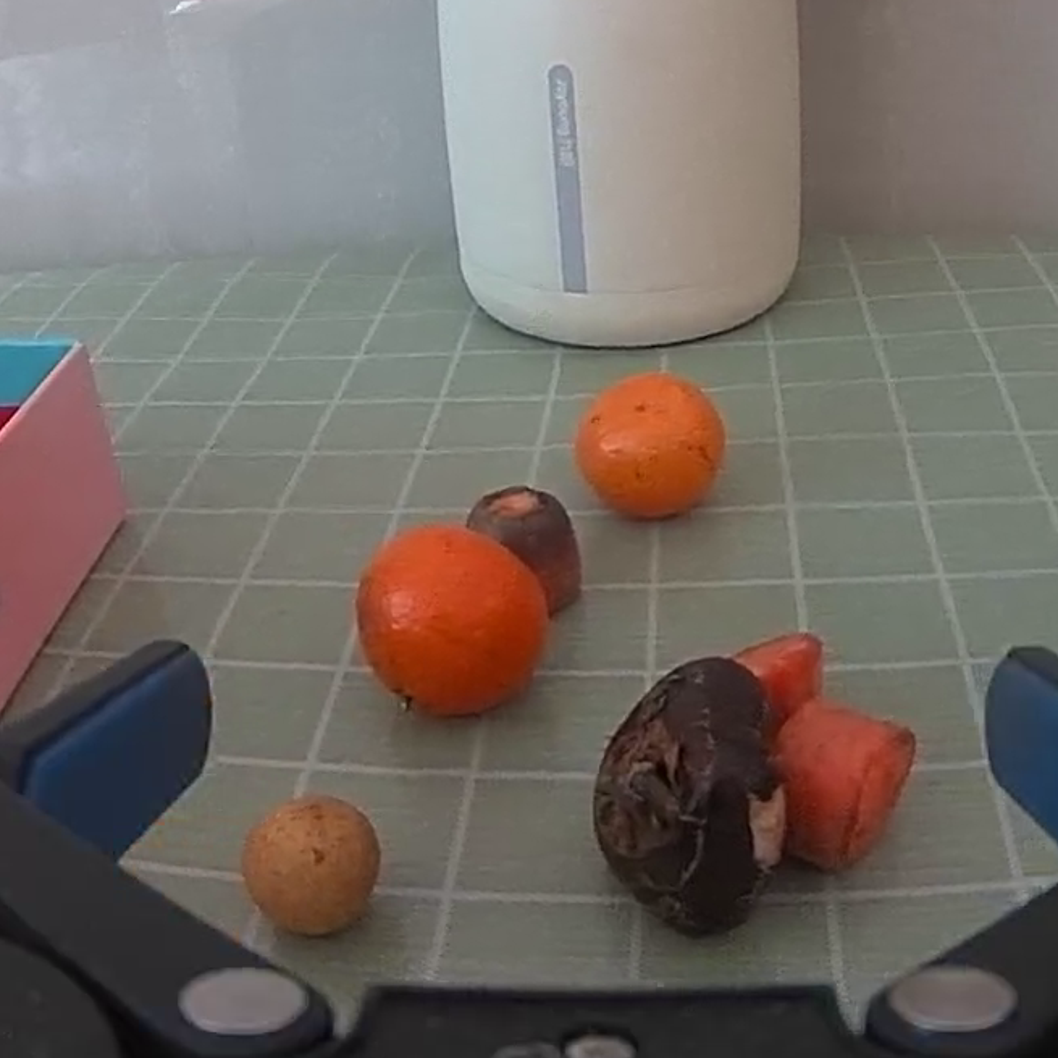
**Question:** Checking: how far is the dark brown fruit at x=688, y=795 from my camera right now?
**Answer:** 19.1 cm

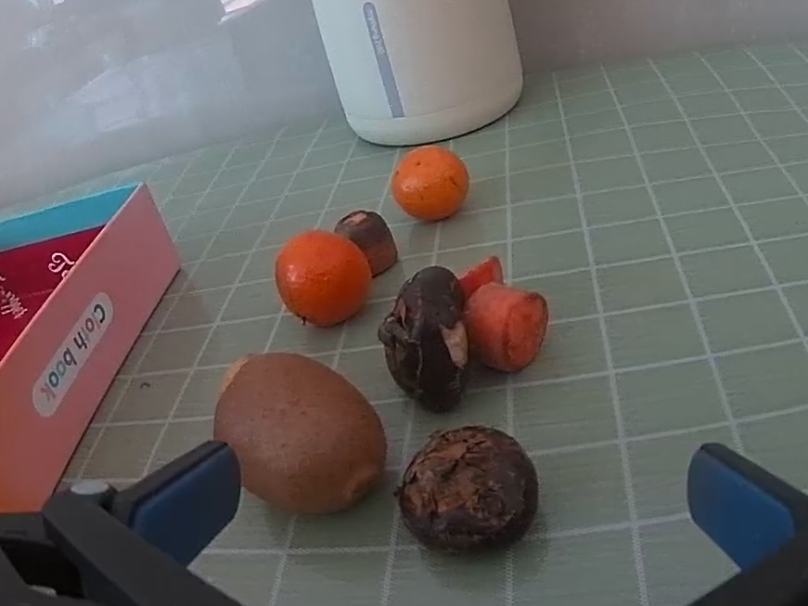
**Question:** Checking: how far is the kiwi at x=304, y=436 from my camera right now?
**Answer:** 19.9 cm

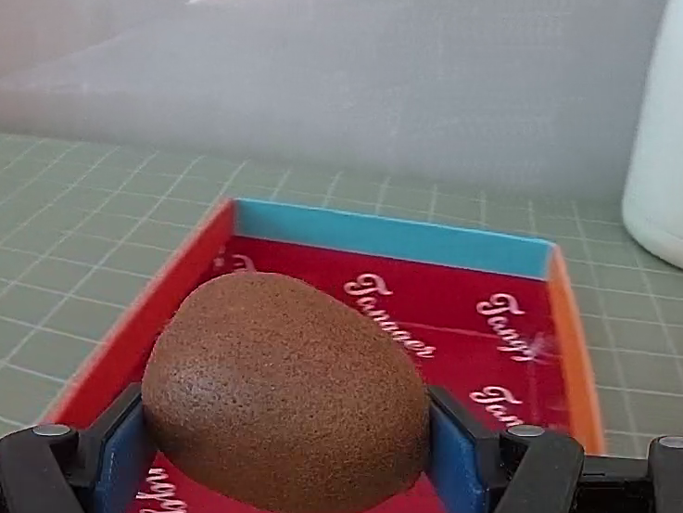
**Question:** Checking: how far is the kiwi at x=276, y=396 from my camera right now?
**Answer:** 11.7 cm

